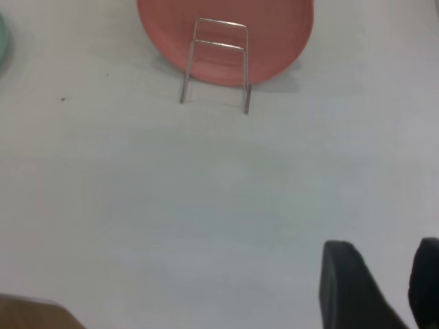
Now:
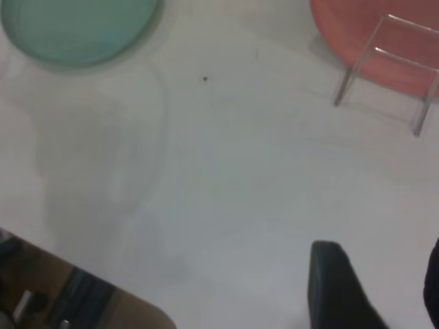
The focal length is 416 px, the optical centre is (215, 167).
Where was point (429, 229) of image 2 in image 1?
[271, 177]
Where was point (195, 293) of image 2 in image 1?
[85, 278]
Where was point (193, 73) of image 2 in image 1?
[50, 96]
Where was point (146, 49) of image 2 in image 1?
[0, 82]
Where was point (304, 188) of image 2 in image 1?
[168, 168]
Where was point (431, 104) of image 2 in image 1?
[252, 92]
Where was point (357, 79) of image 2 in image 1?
[194, 83]
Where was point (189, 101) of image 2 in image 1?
[50, 118]
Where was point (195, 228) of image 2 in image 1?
[75, 222]
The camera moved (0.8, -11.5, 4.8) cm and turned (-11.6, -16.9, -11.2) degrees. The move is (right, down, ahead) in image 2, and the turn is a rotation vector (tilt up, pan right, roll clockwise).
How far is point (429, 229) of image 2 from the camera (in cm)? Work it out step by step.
Same point in image 1: (271, 177)
Lens distortion: small
Corrected for the turn = (271, 177) rotated by (11.6, 16.9, 11.2) degrees = (412, 114)
Shift in y = 114 − 229 = -115 px
Pixels from centre = 114 − 167 = -53 px
Depth = (focal length × move down − pixels from centre × move ahead) / shift = (416 × (-11.5) − (-53) × 4.8) / (-115) = (-4784 − (-254.4)) / (-115) = -4529.6 / (-115) = 39.4 cm
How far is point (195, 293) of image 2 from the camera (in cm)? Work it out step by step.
Same point in image 1: (85, 278)
Lens distortion: small
Corrected for the turn = (85, 278) rotated by (11.6, 16.9, 11.2) degrees = (204, 174)
Shift in y = 174 − 293 = -119 px
Pixels from centre = 174 − 167 = 7 px
Depth = (focal length × move down − pixels from centre × move ahead) / shift = (416 × (-11.5) − 7 × 4.8) / (-119) = (-4784 − 33.6) / (-119) = -4817.6 / (-119) = 40.5 cm
